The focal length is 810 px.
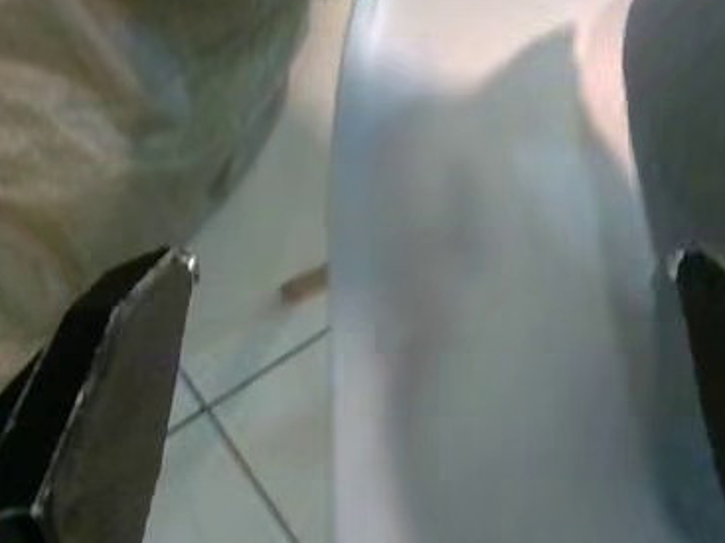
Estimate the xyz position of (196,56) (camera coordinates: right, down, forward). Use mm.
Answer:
(-121, -156, 582)

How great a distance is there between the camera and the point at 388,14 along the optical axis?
0.345 metres

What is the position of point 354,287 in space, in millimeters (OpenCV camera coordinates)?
(-3, 6, 338)

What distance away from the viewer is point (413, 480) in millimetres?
316

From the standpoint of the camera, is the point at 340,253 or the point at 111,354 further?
the point at 340,253

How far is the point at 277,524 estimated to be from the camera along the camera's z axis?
75.8 cm

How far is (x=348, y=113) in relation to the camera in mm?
347

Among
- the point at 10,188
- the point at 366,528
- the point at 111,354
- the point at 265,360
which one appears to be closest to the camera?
the point at 111,354

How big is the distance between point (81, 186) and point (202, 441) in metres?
0.317

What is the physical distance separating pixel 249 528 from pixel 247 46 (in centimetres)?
42.7

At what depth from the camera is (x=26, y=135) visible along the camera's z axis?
517 mm

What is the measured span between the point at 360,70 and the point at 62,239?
0.987 ft

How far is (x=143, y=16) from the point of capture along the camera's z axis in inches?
21.40

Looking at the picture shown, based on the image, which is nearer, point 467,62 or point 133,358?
point 133,358

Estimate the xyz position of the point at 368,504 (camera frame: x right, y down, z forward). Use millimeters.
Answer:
(2, 87, 312)

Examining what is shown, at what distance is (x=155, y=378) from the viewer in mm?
96

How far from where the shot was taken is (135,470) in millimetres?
91

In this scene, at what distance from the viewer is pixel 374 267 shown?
13.36 inches

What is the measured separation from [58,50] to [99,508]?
49.4cm

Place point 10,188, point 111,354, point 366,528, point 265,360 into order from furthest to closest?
1. point 265,360
2. point 10,188
3. point 366,528
4. point 111,354

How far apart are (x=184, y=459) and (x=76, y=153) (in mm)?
344

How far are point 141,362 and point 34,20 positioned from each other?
18.73 inches

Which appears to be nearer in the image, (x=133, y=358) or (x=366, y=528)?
(x=133, y=358)
